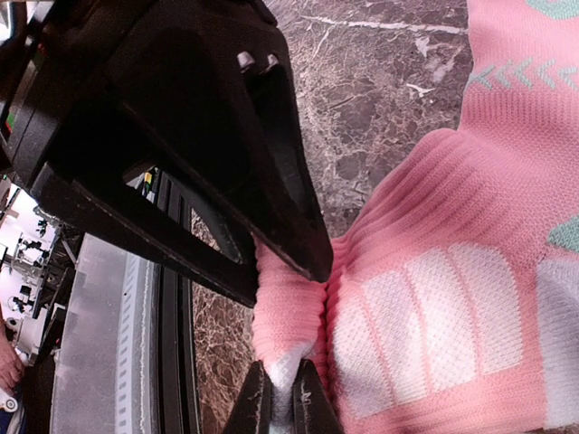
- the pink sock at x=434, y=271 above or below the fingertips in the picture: above
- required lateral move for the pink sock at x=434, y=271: right
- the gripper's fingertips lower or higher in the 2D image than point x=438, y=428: higher
